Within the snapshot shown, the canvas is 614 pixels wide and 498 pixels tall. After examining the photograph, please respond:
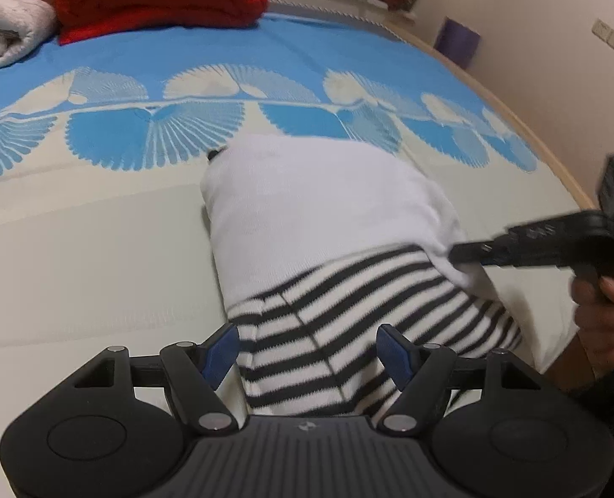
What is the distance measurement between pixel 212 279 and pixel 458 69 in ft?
4.28

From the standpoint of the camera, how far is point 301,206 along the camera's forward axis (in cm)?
21.2

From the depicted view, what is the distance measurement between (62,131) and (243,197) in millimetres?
332

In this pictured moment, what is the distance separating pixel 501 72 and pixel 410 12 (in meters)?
0.57

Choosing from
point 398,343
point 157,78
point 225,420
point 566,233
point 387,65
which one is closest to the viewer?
point 225,420

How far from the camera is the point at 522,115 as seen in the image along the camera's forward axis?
44.25 inches

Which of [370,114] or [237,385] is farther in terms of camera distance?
[370,114]

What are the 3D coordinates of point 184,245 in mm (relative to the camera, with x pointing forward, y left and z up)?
(276, 113, 4)

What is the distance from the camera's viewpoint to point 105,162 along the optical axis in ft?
1.01

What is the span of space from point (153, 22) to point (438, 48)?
4.310ft

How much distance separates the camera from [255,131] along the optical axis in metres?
0.41

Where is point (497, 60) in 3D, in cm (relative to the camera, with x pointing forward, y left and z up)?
(112.9, -92.9, 93.4)

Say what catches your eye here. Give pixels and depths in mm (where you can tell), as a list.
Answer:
- red blanket [157,1]
- bed [85,267]: 230 mm

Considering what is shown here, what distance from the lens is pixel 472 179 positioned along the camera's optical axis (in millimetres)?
520

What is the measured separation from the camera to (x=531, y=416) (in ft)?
0.17

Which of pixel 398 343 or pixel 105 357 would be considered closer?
pixel 105 357

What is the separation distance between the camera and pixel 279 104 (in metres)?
0.48

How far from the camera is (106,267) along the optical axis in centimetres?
23.9
